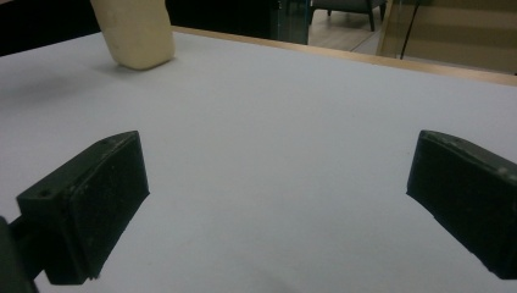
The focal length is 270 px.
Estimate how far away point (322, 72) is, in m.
0.38
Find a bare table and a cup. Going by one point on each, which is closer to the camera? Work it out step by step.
Bare table: pixel (274, 151), depth ~ 23.8 cm
Cup: pixel (134, 33), depth ~ 37.3 cm
Compare the depths: 23.8 < 37.3
Closer: bare table
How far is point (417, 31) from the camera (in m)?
1.30
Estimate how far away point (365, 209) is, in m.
0.18
